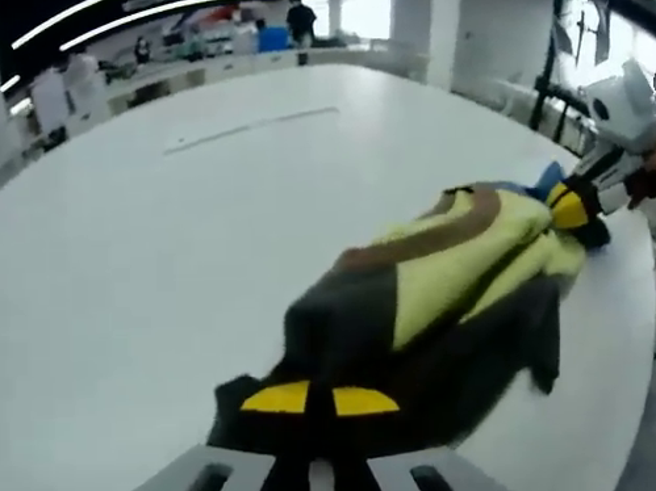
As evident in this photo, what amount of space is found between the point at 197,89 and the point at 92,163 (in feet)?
1.575

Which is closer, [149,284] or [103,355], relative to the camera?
[103,355]

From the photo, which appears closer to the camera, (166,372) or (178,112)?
(166,372)

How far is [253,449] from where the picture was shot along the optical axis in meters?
0.060

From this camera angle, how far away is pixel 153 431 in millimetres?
96

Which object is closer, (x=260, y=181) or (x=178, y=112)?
(x=260, y=181)

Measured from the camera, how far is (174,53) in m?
3.597

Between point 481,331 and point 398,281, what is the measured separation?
1.98 inches

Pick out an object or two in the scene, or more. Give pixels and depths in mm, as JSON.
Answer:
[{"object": "crumpled garment", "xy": [452, 278], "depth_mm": 122}, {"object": "white table", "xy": [125, 285], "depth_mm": 164}]

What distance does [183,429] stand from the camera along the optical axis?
100 millimetres

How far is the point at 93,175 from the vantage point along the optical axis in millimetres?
316

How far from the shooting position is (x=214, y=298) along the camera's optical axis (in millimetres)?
159

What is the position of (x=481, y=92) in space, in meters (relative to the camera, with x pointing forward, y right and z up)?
(3.582, 2.509, 2.548)

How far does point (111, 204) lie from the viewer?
0.806 ft

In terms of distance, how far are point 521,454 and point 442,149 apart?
0.341 m

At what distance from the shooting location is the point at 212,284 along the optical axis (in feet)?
0.547

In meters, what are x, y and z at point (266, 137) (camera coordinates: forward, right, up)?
(0.346, -0.080, 0.145)

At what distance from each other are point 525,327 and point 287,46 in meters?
2.663
